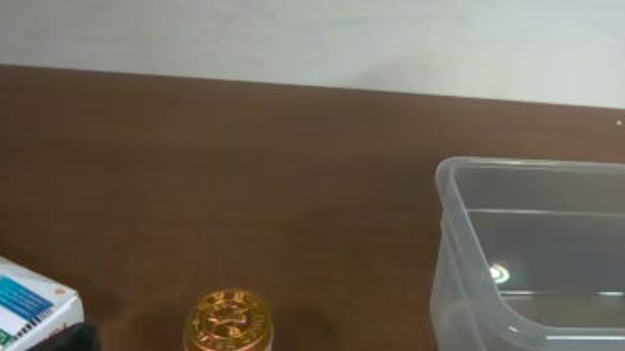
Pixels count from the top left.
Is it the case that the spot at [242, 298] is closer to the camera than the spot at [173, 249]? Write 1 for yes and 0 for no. 1
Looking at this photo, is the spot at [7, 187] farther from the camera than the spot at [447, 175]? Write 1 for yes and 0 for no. 1
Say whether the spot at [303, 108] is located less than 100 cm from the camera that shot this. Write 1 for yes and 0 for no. 1
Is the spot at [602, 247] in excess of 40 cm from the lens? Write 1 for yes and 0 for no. 0
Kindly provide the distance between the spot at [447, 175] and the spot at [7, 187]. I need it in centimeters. around 32.7 cm
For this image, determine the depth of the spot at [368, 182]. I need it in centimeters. around 46.2 cm
